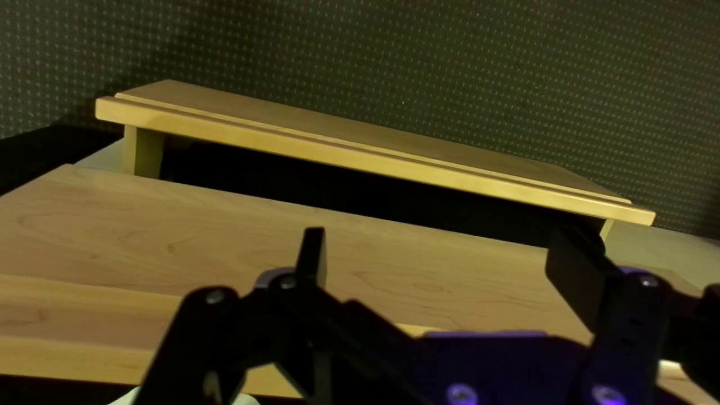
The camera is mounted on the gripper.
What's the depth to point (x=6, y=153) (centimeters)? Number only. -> 79.9
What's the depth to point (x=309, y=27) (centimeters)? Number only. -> 102.9
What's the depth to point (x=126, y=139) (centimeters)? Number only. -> 42.6
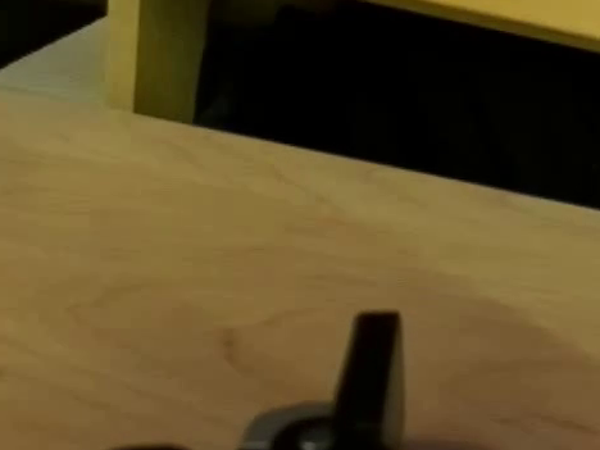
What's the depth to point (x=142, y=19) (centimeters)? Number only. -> 38.9
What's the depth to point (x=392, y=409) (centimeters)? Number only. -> 13.4
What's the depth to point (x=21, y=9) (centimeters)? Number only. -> 107.3
